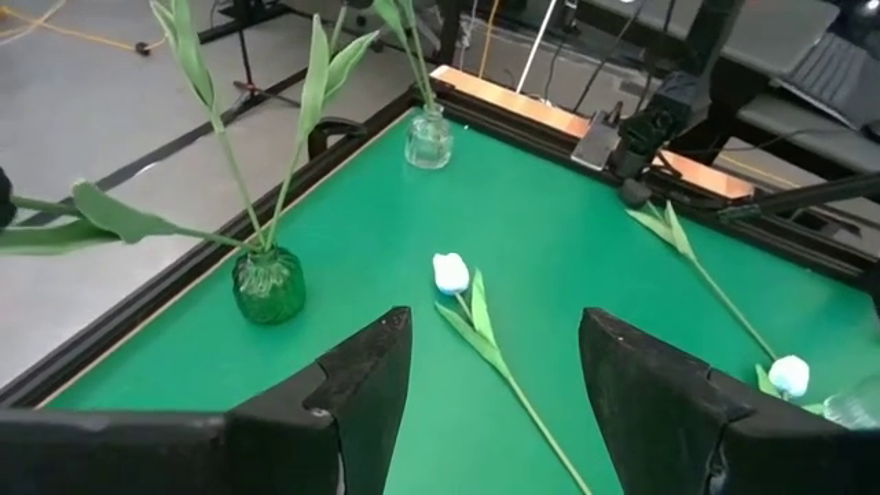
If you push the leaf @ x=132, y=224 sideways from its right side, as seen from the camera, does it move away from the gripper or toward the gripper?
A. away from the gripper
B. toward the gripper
A. away from the gripper

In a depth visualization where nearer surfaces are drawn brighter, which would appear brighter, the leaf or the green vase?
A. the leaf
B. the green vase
A. the leaf

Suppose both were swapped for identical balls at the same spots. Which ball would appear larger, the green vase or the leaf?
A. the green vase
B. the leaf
B. the leaf

